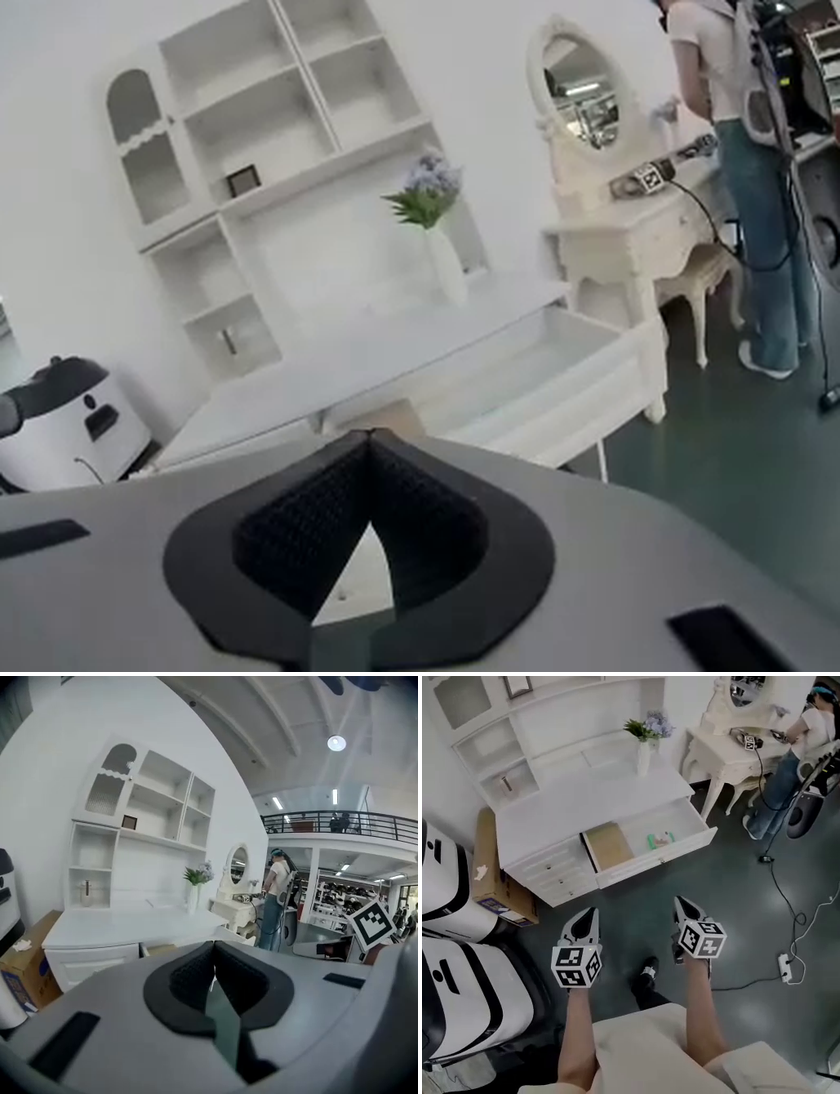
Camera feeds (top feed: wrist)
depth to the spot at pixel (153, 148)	65.8 cm
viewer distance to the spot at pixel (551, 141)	114.6 cm
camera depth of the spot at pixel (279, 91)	76.6 cm
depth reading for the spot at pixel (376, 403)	68.4 cm
